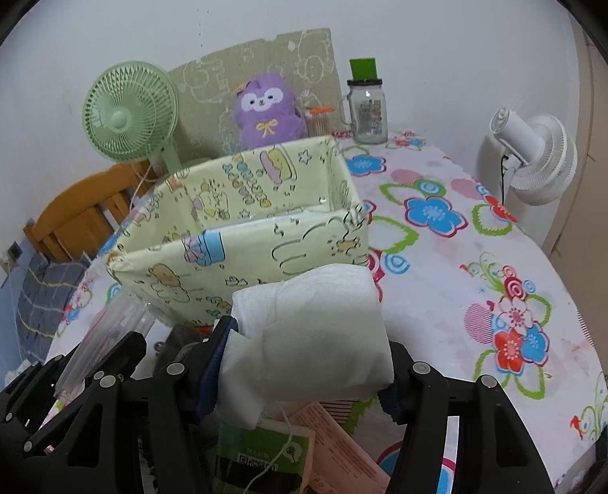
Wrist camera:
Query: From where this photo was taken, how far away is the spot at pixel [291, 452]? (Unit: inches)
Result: 3.5 inches
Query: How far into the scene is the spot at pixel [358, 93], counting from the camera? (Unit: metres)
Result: 0.398 metres
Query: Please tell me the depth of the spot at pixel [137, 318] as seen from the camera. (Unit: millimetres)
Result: 130 millimetres
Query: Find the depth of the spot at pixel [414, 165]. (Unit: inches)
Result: 14.5 inches
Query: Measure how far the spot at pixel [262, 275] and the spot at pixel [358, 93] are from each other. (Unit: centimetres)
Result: 42.3 centimetres
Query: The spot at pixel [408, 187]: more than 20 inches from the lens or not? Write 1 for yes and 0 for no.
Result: 0
